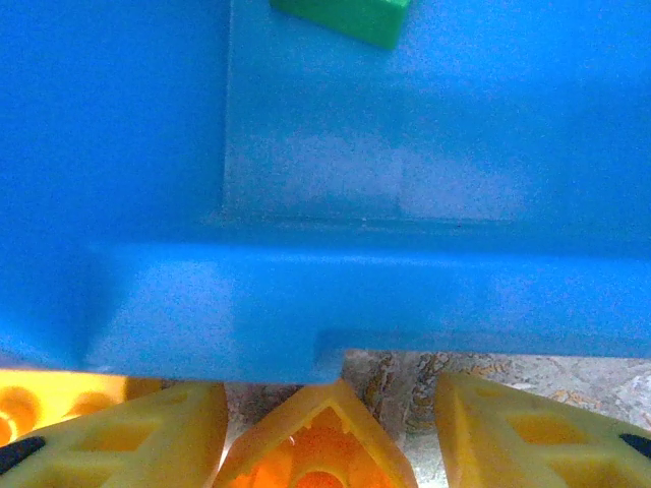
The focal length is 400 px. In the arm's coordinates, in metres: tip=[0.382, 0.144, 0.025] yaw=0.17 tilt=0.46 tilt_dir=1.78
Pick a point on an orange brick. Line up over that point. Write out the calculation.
Orange brick: pixel (309, 422)
Where the gripper would land: (331, 394)
Gap right in the picture ≈ -0.005 m
Gap up in the picture ≈ -0.004 m
Picture right, in the arm's axes = (cos(yaw), sin(yaw)) = (cos(0.17), sin(0.17)) = (0.986, 0.169)
Picture up, in the arm's axes = (-sin(yaw), cos(yaw)) = (-0.169, 0.986)
Move = gap right × picture right + gap up × picture up = -0.005 × (0.986, 0.169) + (-0.004) × (-0.169, 0.986) = (-0.004, -0.005) m
Target = tip + move = (0.382, 0.144) + (-0.004, -0.005) = (0.378, 0.139) m
Length of the move = √((-0.004)² + (-0.005)²) = 0.006 m
Lined up already (within 0.02 m)? 0.006 < 0.02, so yes
